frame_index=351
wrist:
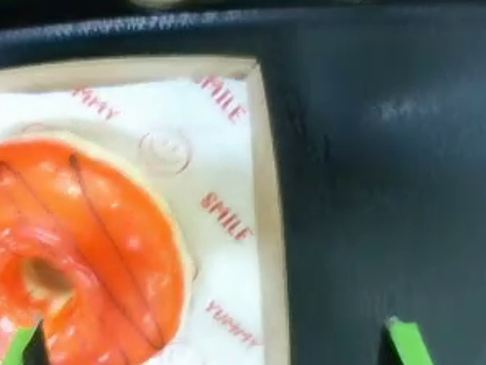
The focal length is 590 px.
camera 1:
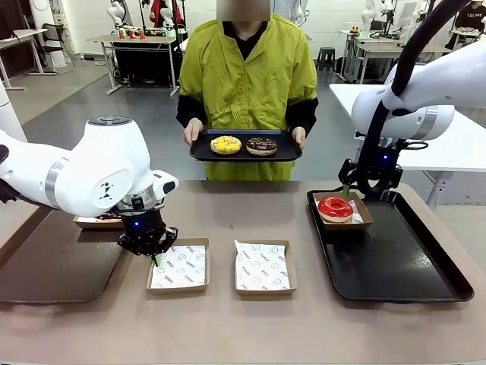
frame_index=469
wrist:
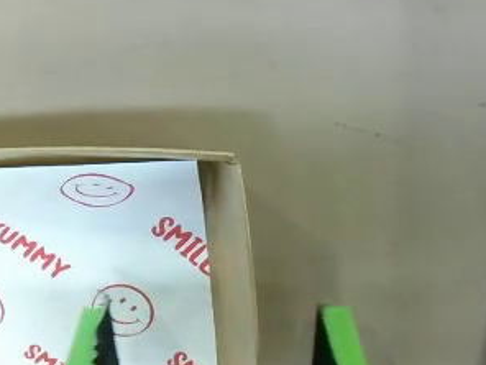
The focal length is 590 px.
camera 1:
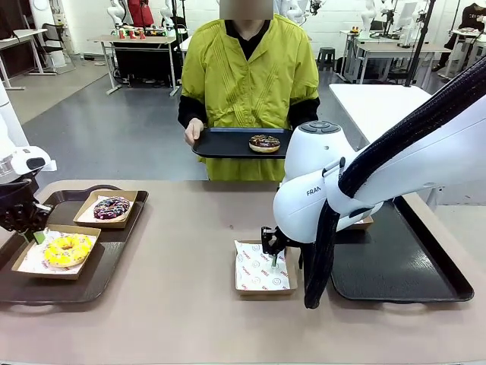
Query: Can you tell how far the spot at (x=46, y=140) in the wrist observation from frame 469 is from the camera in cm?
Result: Looks like 15.1cm.
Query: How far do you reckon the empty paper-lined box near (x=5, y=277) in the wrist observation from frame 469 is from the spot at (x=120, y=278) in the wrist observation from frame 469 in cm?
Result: That's roughly 3.3cm.
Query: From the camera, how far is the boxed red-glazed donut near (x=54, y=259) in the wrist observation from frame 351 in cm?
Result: I'd estimate 18.0cm.
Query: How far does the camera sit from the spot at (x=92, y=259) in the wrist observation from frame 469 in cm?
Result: It's 15.9cm away.
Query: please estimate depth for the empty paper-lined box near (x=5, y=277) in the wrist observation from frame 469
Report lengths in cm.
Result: 15.8cm, roughly.
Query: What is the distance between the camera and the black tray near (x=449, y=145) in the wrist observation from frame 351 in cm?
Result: Roughly 19.6cm.
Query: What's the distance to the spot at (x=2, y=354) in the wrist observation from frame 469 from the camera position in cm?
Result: It's roughly 17.1cm from the lens.
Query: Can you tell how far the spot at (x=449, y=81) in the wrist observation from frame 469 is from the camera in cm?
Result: Roughly 14.4cm from the viewpoint.
